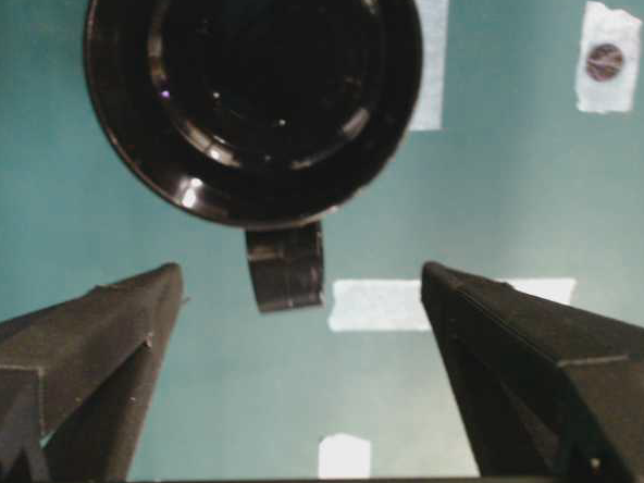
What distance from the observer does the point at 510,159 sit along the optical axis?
0.22 meters

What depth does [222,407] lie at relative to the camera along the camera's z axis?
0.800 feet

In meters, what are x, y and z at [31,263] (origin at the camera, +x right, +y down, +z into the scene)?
(-0.097, 0.007, 0.230)

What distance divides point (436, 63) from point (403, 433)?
12.7 cm

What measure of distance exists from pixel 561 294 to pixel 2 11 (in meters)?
0.20

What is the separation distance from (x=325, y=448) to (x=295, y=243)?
0.11 meters

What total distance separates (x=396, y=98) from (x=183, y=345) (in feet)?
0.38

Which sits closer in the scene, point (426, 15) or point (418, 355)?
point (426, 15)

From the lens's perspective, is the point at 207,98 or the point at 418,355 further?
the point at 418,355

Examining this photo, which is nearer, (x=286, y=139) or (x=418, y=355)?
(x=286, y=139)

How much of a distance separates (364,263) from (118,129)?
3.94 inches

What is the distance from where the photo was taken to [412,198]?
0.22 metres

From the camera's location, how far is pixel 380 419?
9.61 inches

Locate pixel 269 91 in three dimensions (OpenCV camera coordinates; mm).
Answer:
(-15, -43, 201)

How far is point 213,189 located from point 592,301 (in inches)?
5.26

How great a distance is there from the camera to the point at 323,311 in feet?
0.76

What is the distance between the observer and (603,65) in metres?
0.21

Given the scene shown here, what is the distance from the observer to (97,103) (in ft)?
0.48

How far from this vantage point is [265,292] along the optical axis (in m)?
0.16

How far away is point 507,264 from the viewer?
0.23 metres

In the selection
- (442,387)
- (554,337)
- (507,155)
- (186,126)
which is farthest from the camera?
(442,387)

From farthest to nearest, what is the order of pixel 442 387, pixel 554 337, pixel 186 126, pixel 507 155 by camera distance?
pixel 442 387
pixel 507 155
pixel 186 126
pixel 554 337

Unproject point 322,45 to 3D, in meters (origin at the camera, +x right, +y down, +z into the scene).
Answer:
(0.000, -0.056, 0.197)
